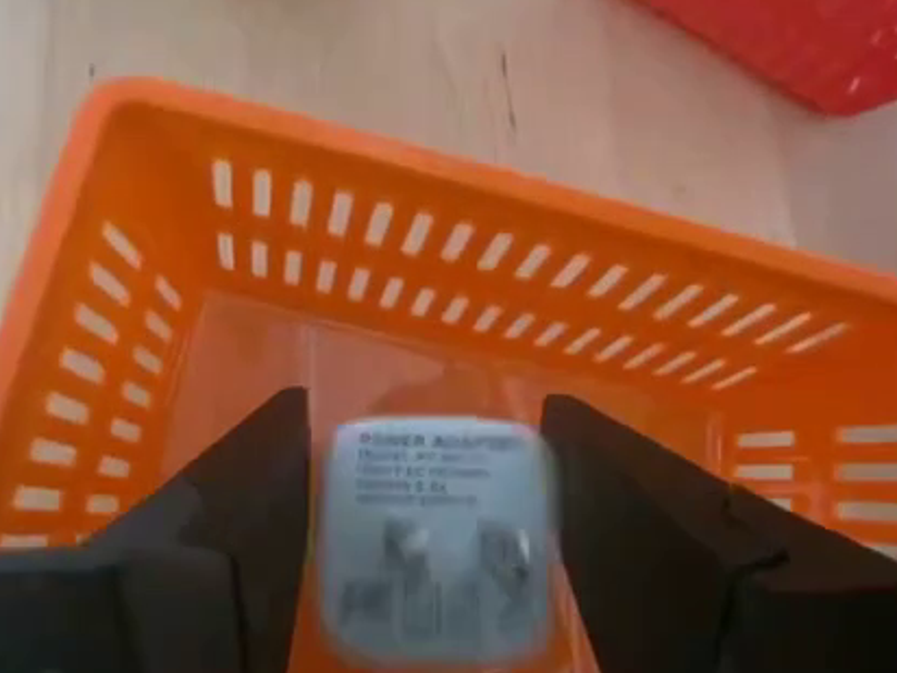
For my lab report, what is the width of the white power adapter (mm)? approx. 33 mm
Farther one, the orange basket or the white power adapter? the orange basket
